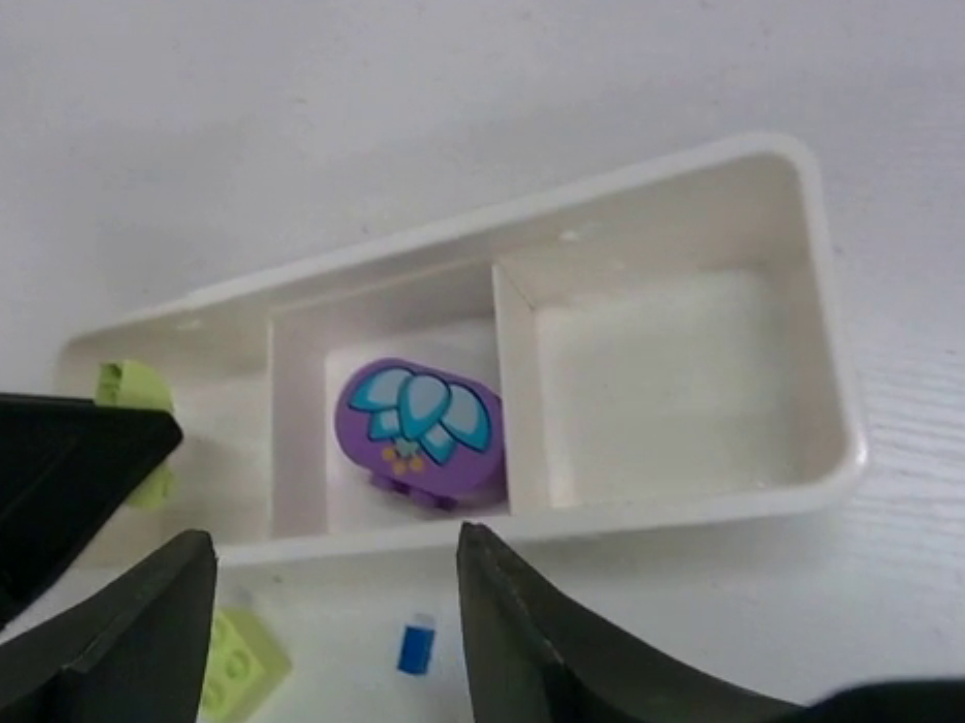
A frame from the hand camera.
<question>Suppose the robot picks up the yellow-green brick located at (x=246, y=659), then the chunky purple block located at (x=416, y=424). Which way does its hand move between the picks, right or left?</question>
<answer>Right.</answer>
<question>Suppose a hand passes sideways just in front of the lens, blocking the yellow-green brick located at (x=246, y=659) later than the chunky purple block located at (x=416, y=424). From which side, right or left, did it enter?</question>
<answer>Right.</answer>
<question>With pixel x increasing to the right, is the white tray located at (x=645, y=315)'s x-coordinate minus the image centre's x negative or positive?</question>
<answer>Positive.</answer>
